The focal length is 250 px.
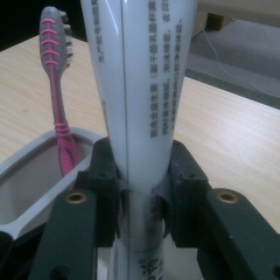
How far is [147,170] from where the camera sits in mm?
80

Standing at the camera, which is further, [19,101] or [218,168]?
[19,101]

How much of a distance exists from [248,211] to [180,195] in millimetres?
18

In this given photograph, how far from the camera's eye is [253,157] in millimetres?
296

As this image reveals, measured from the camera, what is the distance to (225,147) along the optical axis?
0.999 feet

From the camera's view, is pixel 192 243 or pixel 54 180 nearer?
pixel 192 243

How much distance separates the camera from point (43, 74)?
399 mm

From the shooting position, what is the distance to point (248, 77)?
1.572 meters

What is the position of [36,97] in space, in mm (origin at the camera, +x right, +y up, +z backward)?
(-151, 62, -355)

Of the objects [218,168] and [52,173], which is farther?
[218,168]

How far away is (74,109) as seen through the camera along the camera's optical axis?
341 mm

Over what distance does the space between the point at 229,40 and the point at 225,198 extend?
6.775 ft

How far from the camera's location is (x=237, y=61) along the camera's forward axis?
66.78 inches

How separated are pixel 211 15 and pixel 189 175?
2192 millimetres

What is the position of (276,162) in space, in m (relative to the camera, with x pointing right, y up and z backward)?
(0.148, -0.025, -0.292)

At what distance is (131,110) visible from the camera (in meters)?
0.074
